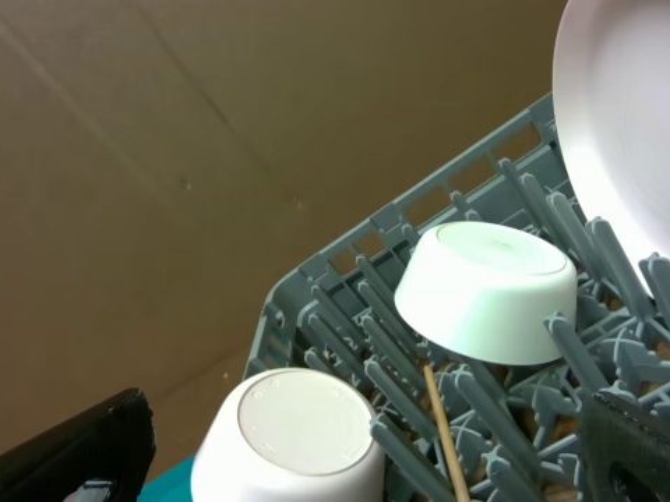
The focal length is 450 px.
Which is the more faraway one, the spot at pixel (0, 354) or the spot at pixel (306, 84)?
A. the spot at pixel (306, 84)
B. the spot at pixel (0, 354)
B
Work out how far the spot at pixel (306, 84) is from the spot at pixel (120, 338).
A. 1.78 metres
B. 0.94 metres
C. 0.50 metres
C
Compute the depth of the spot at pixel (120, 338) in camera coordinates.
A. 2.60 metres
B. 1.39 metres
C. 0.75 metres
C
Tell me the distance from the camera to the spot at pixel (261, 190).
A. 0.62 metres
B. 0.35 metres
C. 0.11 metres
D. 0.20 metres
A
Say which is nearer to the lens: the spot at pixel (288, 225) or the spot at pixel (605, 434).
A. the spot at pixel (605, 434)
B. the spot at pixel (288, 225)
A
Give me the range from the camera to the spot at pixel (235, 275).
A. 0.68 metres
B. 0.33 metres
A
